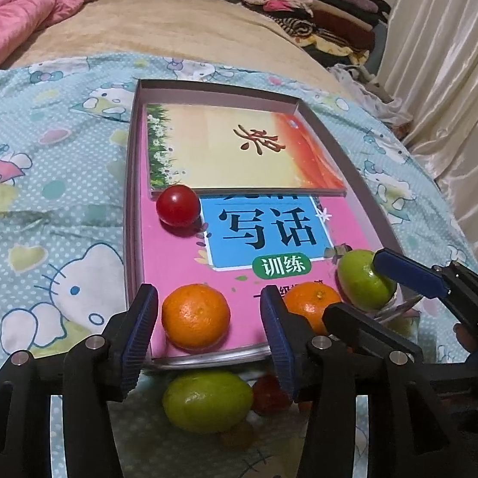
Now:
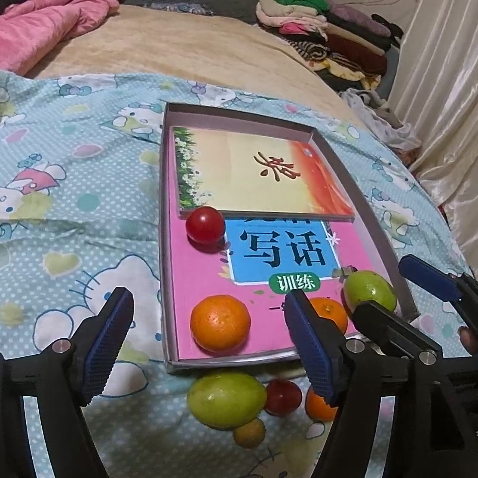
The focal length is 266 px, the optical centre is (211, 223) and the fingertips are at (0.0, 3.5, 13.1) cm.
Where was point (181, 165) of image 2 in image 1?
[153, 142]
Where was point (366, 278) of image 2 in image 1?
[362, 259]
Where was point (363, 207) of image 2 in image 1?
[356, 181]
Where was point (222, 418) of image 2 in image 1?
[202, 423]
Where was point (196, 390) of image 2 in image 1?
[171, 394]
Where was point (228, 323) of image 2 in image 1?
[202, 318]
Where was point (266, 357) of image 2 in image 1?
[251, 351]
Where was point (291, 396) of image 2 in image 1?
[281, 394]
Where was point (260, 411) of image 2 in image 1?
[248, 413]
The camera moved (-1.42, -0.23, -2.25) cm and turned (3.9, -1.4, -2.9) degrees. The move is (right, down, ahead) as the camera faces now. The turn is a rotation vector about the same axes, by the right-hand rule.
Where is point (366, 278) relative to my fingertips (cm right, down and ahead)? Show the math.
Same point in image 1: (362, 259)
Lens distortion: too large to triangulate
Depth by eye ≈ 19.2 cm
Right of the camera ≈ 13.0 cm
Down from the camera ≈ 4.6 cm
Offset = (right, down, depth) - fingertips = (13.0, 4.6, 19.2) - (0.0, 3.5, 13.1) = (13.0, 1.1, 6.1) cm
Between the fingers? no
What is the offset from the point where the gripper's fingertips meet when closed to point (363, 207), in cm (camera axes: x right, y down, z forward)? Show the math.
Same point in image 1: (356, 181)
Lens distortion: too large to triangulate
Depth by eye ≈ 27.2 cm
Right of the camera ≈ 17.7 cm
Down from the camera ≈ -1.9 cm
Offset = (right, down, depth) - fingertips = (17.7, -1.9, 27.2) - (0.0, 3.5, 13.1) = (17.7, -5.4, 14.1) cm
Between the fingers? no
